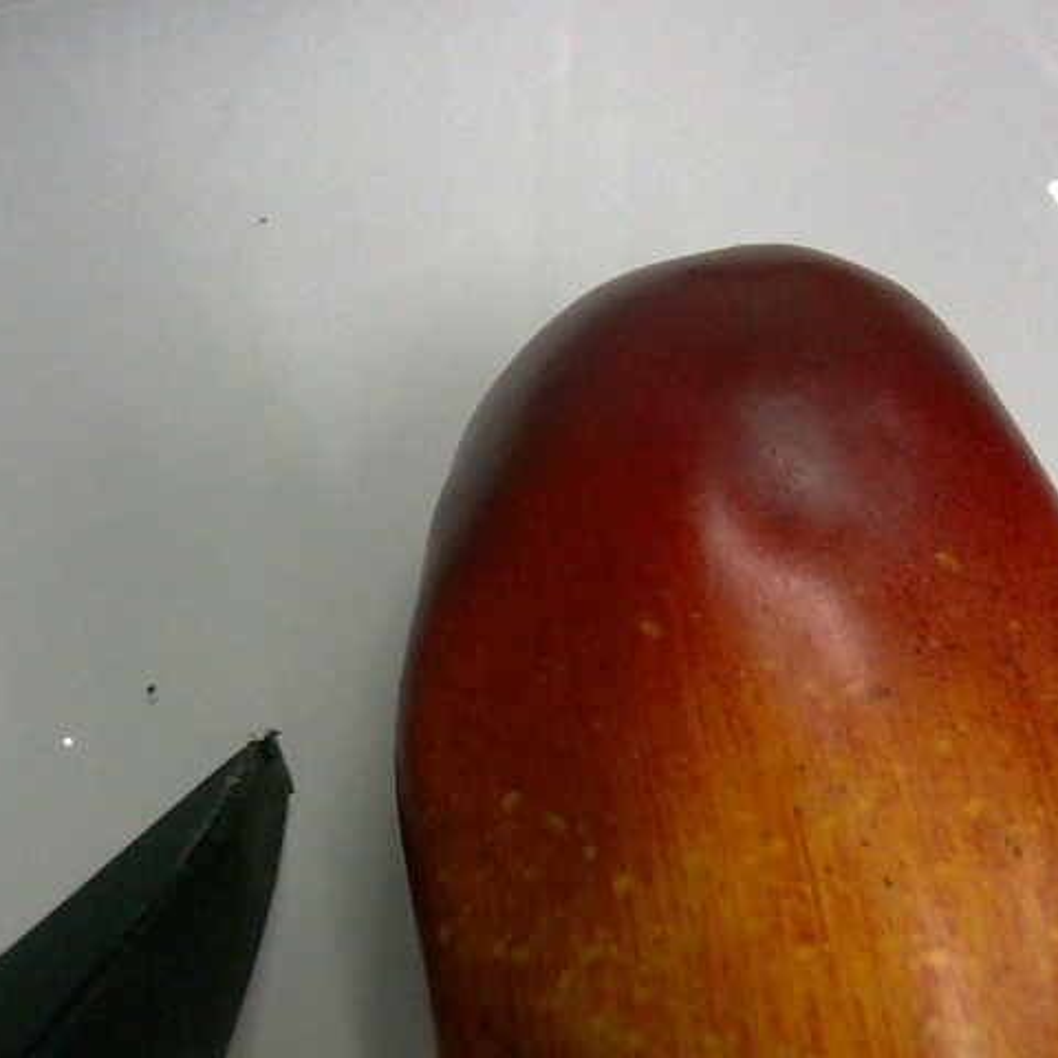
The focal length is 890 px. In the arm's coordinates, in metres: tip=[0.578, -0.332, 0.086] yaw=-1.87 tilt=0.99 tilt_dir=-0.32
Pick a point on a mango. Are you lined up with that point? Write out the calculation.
Mango: pixel (790, 728)
Spot straight below the gripper: (644, 746)
Offset right in the picture ≈ 0.006 m
Offset up in the picture ≈ -0.009 m, after correcting for the viewing angle (in raw pixels, the point is above the landing spot)
Picture right, in the arm's axes = (cos(yaw), sin(yaw)) = (cos(-1.87), sin(-1.87)) = (-0.295, -0.956)
Picture up, in the arm's axes = (-sin(yaw), cos(yaw)) = (0.956, -0.295)
Move = offset right × picture right + offset up × picture up = 0.006 × (-0.295, -0.956) + (-0.009) × (0.956, -0.295) = (-0.010, -0.003) m
New position = tip + move = (0.578, -0.332) + (-0.010, -0.003) = (0.568, -0.335) m
Length of the move = √((-0.010)² + (-0.003)²) = 0.010 m
Lined up (within 0.02 m)? 0.010 < 0.02, so yes
